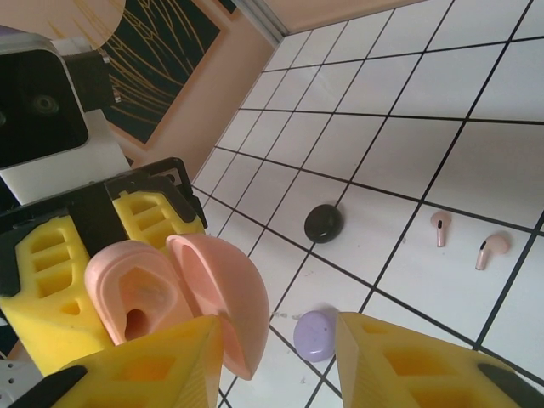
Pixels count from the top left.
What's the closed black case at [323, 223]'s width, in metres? 0.049 metres
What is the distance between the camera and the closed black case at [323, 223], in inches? 15.5 inches
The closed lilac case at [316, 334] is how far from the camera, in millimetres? 328 millimetres
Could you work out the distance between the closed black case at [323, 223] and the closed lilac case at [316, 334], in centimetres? 12.6 centimetres
